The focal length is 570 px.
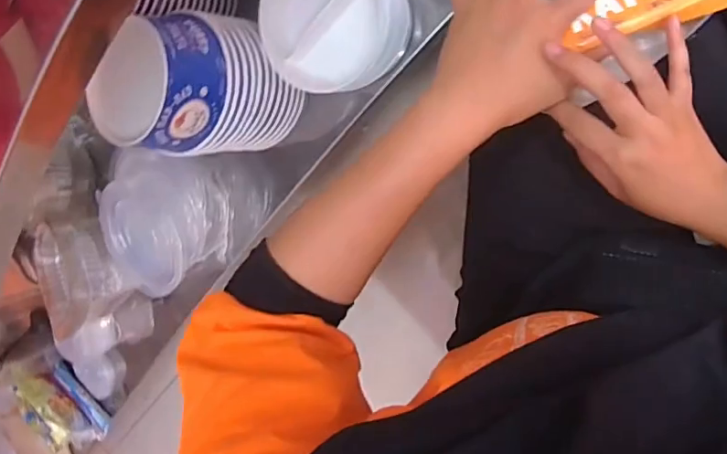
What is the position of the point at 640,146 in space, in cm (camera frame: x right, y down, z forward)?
(16.7, -4.6, 31.1)

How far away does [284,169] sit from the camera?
2.280 feet

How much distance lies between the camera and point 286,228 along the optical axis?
37.6 centimetres

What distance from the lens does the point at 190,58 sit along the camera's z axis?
42.4 cm

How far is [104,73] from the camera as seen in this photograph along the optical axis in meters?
0.434

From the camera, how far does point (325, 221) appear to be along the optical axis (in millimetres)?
358

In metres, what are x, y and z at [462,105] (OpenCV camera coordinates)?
(0.061, -0.075, 0.339)

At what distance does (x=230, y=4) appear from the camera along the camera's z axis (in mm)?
565

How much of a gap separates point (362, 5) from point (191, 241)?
11.83 inches

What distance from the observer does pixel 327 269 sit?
36.3cm

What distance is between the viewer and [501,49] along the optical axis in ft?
1.087

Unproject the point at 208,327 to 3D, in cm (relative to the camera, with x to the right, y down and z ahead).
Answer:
(-10.3, 6.7, 35.9)

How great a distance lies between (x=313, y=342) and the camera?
1.127ft

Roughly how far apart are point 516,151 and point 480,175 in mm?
47
